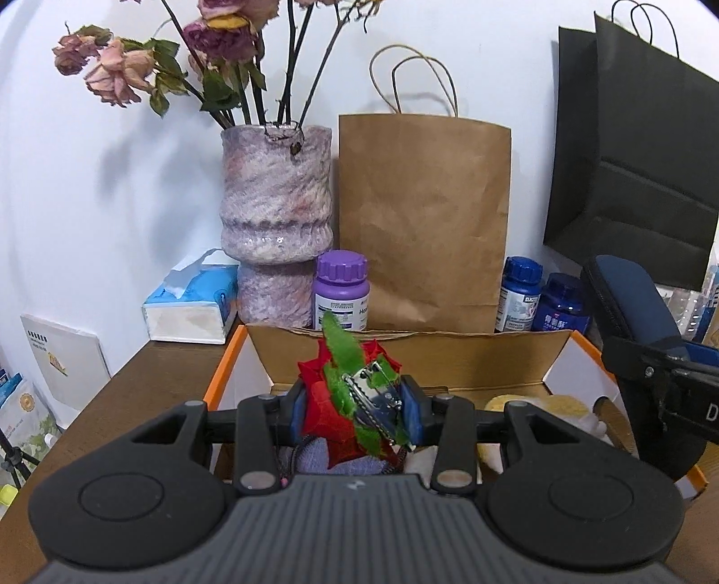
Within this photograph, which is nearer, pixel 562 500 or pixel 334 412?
pixel 562 500

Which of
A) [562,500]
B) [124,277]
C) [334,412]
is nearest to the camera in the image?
[562,500]

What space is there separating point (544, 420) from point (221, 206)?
362 mm

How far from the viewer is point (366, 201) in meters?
0.38

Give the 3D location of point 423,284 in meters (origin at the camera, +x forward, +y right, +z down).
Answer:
(0.386, 0.077, -0.018)

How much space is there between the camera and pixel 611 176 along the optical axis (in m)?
0.28

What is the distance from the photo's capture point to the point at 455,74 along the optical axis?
0.35m

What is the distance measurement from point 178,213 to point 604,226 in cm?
59.2

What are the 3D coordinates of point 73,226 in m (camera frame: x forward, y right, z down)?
(0.491, -0.582, -0.151)

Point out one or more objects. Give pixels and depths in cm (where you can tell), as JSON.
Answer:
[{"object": "tissue box", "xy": [193, 301], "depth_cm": 34.2}, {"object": "brown paper bag", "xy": [423, 216], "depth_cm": 36.0}, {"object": "purple bottle", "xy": [342, 292], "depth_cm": 35.1}, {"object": "open orange-rimmed cardboard box", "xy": [405, 355]}]

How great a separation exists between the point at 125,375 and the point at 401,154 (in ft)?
1.28

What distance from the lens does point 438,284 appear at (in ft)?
1.25

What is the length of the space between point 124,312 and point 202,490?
2.219 ft

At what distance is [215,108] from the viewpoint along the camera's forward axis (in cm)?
28.4

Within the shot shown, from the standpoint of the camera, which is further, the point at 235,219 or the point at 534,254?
the point at 534,254

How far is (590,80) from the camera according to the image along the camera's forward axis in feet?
0.84

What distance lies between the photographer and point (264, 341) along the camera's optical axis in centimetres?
28.1

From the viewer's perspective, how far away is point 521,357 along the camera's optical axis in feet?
1.00
